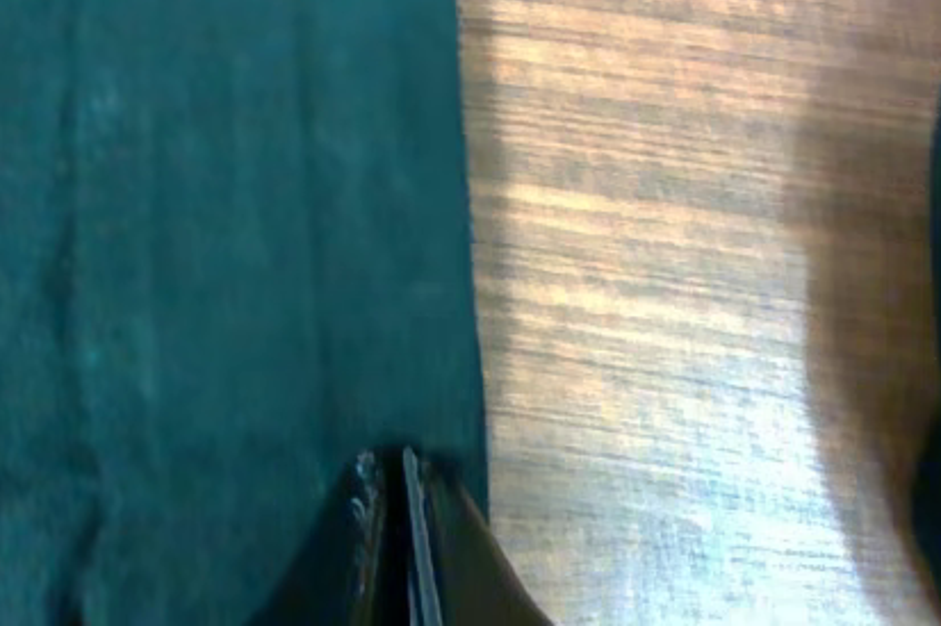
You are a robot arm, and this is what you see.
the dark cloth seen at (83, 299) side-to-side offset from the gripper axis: left by 4.6 cm
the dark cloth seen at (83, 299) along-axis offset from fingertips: 1.7 cm
